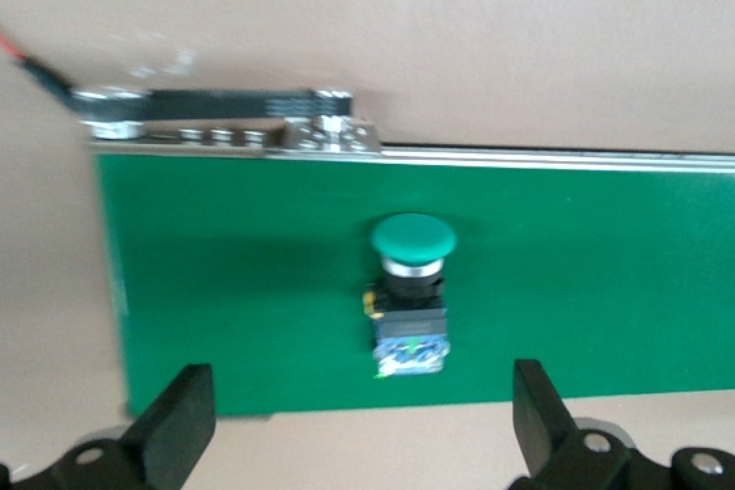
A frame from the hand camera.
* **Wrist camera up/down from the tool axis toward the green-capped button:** up
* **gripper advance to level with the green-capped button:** 8 centimetres
